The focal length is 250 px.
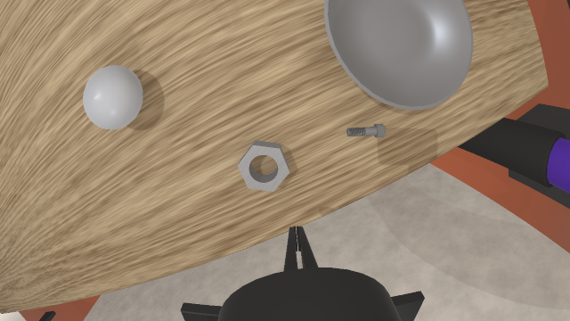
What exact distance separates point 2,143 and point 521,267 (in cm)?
91.7

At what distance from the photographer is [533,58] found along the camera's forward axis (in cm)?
19.9

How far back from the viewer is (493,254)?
1.182ft

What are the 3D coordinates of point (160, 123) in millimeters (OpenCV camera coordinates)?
(-117, -35, 215)

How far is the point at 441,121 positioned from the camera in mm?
222

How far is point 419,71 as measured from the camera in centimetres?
20.1

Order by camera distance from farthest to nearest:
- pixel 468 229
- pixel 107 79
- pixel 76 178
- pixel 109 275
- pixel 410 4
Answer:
pixel 468 229 > pixel 109 275 > pixel 76 178 > pixel 410 4 > pixel 107 79

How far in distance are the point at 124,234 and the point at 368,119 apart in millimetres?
298

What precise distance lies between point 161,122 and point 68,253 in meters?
0.278

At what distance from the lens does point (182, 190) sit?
0.768 feet

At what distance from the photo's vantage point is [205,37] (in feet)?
0.641

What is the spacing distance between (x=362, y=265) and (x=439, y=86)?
48.6cm

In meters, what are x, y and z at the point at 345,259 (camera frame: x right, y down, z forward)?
(0.155, 0.255, 0.598)

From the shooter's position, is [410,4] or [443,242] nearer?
[410,4]

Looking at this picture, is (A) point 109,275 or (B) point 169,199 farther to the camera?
(A) point 109,275

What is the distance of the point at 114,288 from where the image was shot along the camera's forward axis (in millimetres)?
275

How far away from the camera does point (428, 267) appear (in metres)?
0.441
